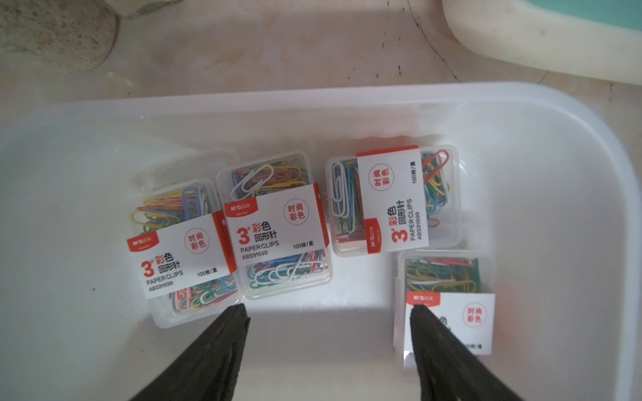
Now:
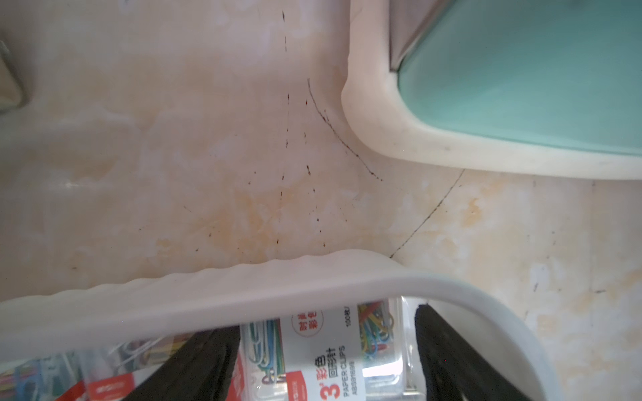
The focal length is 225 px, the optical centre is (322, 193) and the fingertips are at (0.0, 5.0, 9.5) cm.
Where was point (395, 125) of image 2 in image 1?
[498, 8]
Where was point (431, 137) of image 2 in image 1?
[532, 17]
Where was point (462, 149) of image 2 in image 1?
[557, 32]
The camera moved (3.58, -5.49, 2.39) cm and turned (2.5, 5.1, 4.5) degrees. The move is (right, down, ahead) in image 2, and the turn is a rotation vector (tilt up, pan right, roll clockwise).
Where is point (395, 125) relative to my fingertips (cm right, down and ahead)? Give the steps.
Match in image 1: (498, 8)
Lens distortion: small
Corrected for the turn = (498, 8) rotated by (-2.5, -5.1, -4.5) degrees = (450, 23)
Shift in y = 23 - 125 = -102 px
Pixels from centre = 23 - 193 = -170 px
Depth = (focal length * move down - pixels from centre * move ahead) / shift = (225 * (-5.49) - (-170) * 2.39) / (-102) = (-1235.25 - (-406.3)) / (-102) = -828.95 / (-102) = 8.1 cm
Right of the camera ≈ 2.6 cm
Down from the camera ≈ -2.3 cm
From the fingertips = (right, down, depth) - fingertips = (2.6, -2.3, 8.1) - (0.0, 5.0, 9.5) = (2.6, -7.3, -1.4) cm
Between the fingers? no
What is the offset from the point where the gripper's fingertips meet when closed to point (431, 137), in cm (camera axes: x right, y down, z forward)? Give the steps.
Match in image 1: (532, 17)
Lens distortion: small
Corrected for the turn = (532, 17) rotated by (-2.5, -5.1, -4.5) degrees = (479, 30)
Shift in y = 30 - 137 = -107 px
Pixels from centre = 30 - 193 = -163 px
Depth = (focal length * move down - pixels from centre * move ahead) / shift = (225 * (-5.49) - (-163) * 2.39) / (-107) = (-1235.25 - (-389.57)) / (-107) = -845.68 / (-107) = 7.9 cm
Right of the camera ≈ 3.9 cm
Down from the camera ≈ -1.8 cm
From the fingertips = (right, down, depth) - fingertips = (3.9, -1.8, 7.9) - (0.0, 5.0, 9.5) = (3.9, -6.8, -1.6) cm
Between the fingers? no
